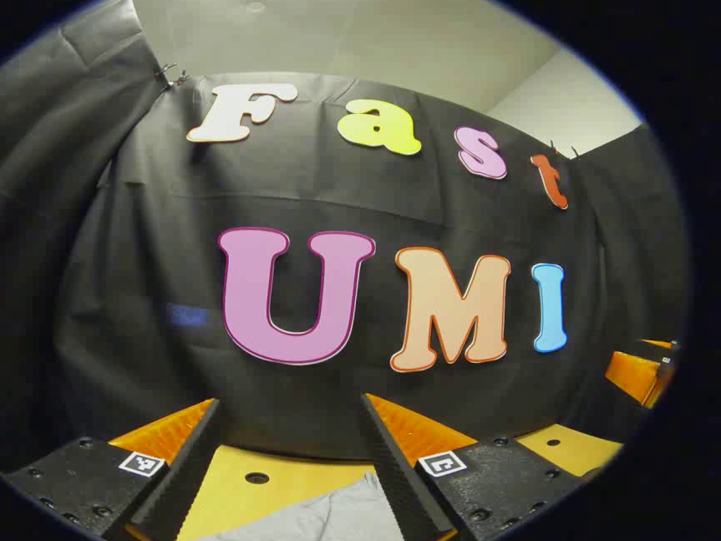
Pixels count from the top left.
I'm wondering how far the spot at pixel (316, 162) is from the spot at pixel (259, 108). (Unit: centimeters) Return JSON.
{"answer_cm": 27.8}
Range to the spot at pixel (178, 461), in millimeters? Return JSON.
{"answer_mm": 55}
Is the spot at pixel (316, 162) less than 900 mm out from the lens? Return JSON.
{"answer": true}
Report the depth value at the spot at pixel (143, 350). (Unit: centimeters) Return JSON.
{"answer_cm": 39.6}
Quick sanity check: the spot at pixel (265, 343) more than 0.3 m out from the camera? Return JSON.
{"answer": true}
